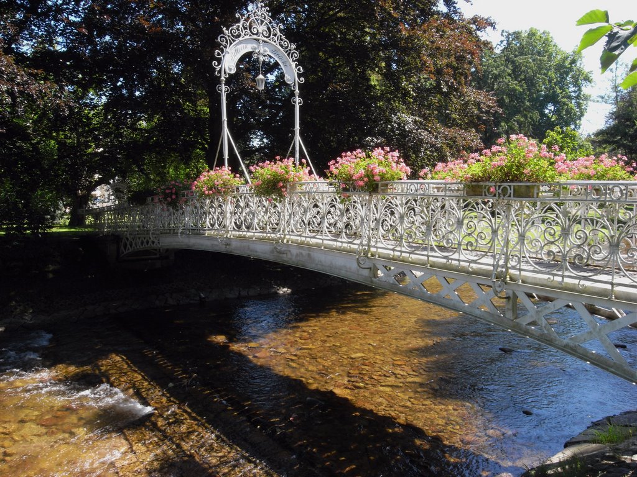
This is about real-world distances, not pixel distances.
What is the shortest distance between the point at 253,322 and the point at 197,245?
2732mm

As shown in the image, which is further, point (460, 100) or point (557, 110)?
point (557, 110)

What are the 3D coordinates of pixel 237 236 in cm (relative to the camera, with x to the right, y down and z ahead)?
(-154, -3, 926)

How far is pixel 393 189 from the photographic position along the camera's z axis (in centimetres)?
636

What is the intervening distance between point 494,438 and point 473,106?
42.8 feet

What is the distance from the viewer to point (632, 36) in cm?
180

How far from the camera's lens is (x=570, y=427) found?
6363mm

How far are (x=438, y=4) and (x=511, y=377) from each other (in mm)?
12256

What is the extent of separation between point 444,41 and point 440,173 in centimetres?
827

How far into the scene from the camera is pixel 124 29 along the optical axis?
1398cm

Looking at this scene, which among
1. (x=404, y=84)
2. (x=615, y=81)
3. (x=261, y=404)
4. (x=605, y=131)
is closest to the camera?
(x=261, y=404)

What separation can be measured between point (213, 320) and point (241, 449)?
674 cm

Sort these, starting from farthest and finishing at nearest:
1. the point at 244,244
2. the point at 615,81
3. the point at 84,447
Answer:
the point at 615,81
the point at 244,244
the point at 84,447

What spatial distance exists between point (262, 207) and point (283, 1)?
30.9 ft

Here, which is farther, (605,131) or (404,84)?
(605,131)

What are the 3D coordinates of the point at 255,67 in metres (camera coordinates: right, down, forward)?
(-2.07, -5.62, 15.99)

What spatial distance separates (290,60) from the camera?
9953 mm

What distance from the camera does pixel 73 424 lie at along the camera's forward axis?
6.70 m

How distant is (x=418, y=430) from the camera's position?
251 inches

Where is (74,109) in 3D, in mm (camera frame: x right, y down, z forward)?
(-7011, -3724, 14016)

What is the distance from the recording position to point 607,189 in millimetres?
4141

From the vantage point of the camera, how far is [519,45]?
36.4 m
